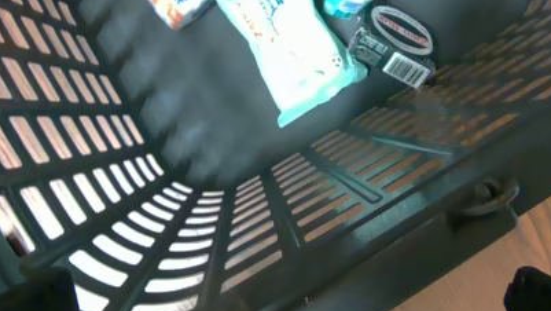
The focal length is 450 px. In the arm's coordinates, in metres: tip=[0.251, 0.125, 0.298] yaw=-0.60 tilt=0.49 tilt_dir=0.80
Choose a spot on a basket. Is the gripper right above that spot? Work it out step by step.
Basket: at (66, 141)
Where the gripper would land: (259, 200)
Gap right in the image ≈ -0.104 m
Gap up in the image ≈ 0.034 m
Image right, in the arm's axes = (cos(yaw), sin(yaw)) = (cos(-0.60), sin(-0.60)) = (0.825, -0.565)
Image up, in the arm's axes = (-sin(yaw), cos(yaw)) = (0.565, 0.825)
Move = gap right · image right + gap up · image up = -0.104 · (0.825, -0.565) + 0.034 · (0.565, 0.825) = (-0.067, 0.087) m
Target = tip + move = (0.251, 0.125) + (-0.067, 0.087) = (0.184, 0.212) m
Length of the move = √((-0.067)² + 0.087²) = 0.110 m
Lined up (within 0.02 m)? 0.110 ≥ 0.02, so no
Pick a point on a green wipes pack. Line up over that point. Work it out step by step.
Green wipes pack: at (307, 65)
Where the gripper would land: (259, 200)
Gap right in the image ≈ 0.037 m
Gap up in the image ≈ 0.094 m
Image right, in the arm's axes = (cos(yaw), sin(yaw)) = (cos(-0.60), sin(-0.60)) = (0.825, -0.565)
Image up, in the arm's axes = (-sin(yaw), cos(yaw)) = (0.565, 0.825)
Move = gap right · image right + gap up · image up = 0.037 · (0.825, -0.565) + 0.094 · (0.565, 0.825) = (0.084, 0.057) m
Target = tip + move = (0.251, 0.125) + (0.084, 0.057) = (0.335, 0.182) m
Length of the move = √(0.084² + 0.057²) = 0.102 m
Lined up before moving (within 0.02 m)? 0.102 ≥ 0.02, so no
